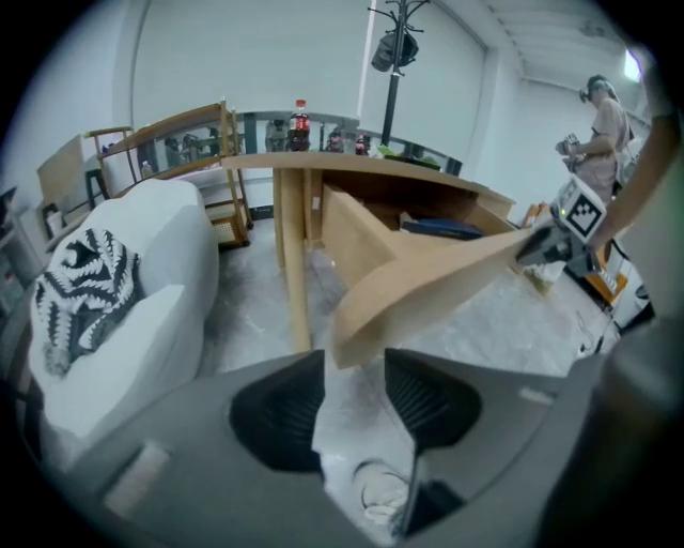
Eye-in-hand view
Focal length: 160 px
1. Where along the depth axis is the point at column 249, row 321, counting from the camera? Give it in metres. Number only.
0.445
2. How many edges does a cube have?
Twelve
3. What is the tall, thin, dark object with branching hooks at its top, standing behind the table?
A coat rack
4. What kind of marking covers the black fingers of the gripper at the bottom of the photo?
Ridges or parallel lines
5. Could you figure out which of the point at column 367, row 245 and the point at column 441, row 136 is farther away?
point at column 441, row 136
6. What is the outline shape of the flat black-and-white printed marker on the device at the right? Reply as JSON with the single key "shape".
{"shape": "square"}
7. camera to the cola bottle at column 300, row 120 distance pls
Give it in metres. Number only.
0.341
